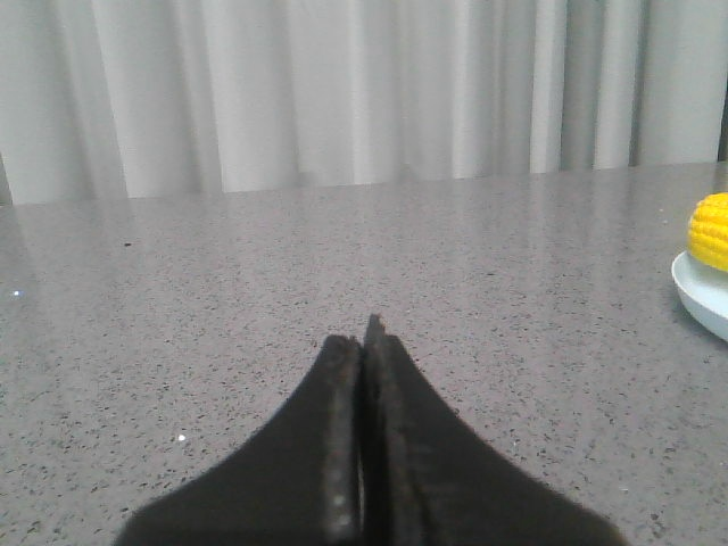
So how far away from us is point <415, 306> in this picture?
About 38.3 centimeters.

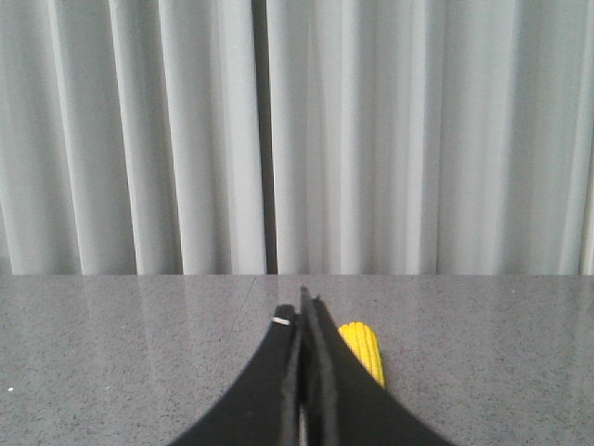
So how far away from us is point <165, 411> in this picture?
About 46.5 centimeters.

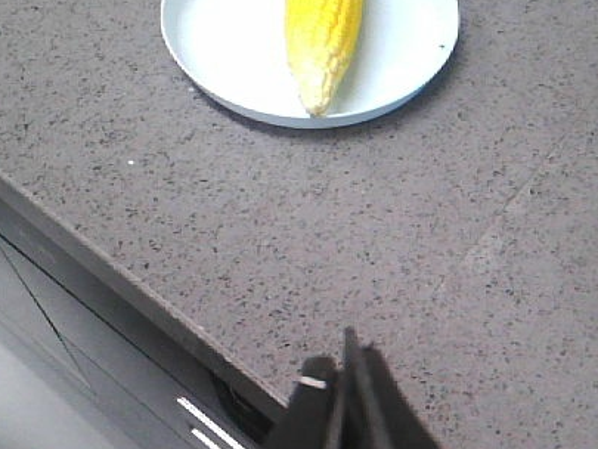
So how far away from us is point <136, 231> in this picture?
About 38.2 centimeters.

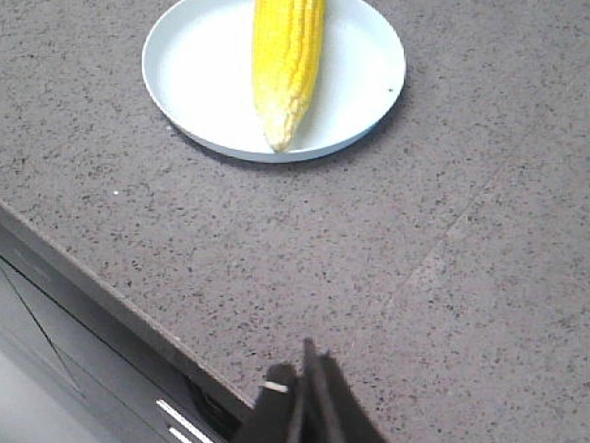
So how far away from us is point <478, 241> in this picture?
About 39.1 centimeters.

